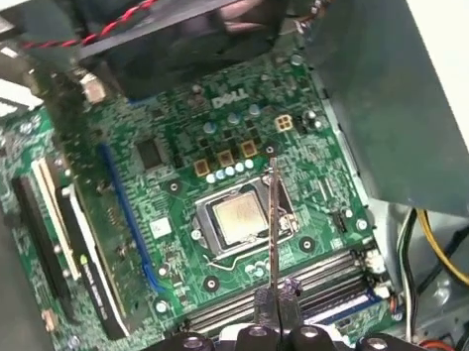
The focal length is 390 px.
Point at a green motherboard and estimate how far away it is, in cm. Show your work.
Location: (161, 175)
Endpoints: (12, 229), (353, 183)
Size in pixels = sqrt((353 - 12)^2 + (229 - 183)^2) = 344 px
Actual size ≈ 25.1 cm
Distance = focal length * actual size / size in pixels = 390 * 25.1 / 344 = 28.5 cm
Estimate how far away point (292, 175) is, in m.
0.292
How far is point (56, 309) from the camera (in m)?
0.277
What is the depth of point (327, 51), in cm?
26.6
